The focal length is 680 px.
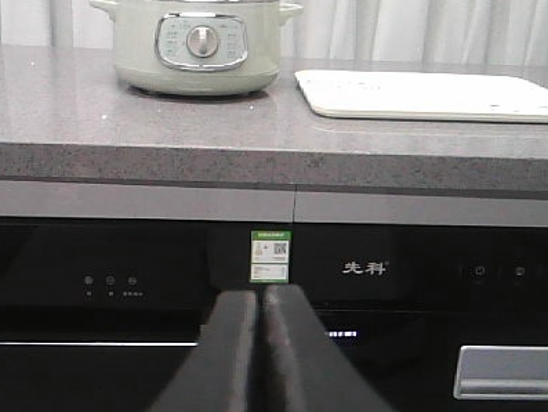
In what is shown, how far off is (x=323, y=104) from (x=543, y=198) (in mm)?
287

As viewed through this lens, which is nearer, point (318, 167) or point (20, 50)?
point (318, 167)

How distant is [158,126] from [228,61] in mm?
154

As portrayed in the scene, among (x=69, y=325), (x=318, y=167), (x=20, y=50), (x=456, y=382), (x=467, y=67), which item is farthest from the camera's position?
(x=467, y=67)

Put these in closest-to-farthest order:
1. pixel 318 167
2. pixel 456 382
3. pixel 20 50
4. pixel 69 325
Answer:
1. pixel 318 167
2. pixel 69 325
3. pixel 456 382
4. pixel 20 50

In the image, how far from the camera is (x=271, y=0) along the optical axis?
0.94 m

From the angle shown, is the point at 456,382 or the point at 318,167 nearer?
the point at 318,167

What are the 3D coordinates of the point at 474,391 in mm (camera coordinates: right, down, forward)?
(247, 229, 878)

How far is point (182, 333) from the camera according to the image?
0.81 metres

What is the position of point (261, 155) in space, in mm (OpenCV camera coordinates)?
(-13, -54, 734)

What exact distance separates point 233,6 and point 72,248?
367 mm

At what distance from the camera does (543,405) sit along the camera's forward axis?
89.3 cm

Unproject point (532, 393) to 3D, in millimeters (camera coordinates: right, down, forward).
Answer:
(320, 231, 885)

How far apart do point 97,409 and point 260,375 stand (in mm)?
789

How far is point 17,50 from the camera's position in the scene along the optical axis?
1221mm

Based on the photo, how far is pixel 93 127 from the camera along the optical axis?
0.77 m

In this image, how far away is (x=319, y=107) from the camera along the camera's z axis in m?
0.88

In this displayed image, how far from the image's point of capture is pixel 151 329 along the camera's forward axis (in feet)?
2.67

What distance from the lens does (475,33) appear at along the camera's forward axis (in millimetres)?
1332

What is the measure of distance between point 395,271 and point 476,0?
0.73 m

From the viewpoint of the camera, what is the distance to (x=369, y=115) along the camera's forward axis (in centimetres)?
87.4

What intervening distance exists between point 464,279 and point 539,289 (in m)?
0.09

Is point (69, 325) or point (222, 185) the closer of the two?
point (222, 185)
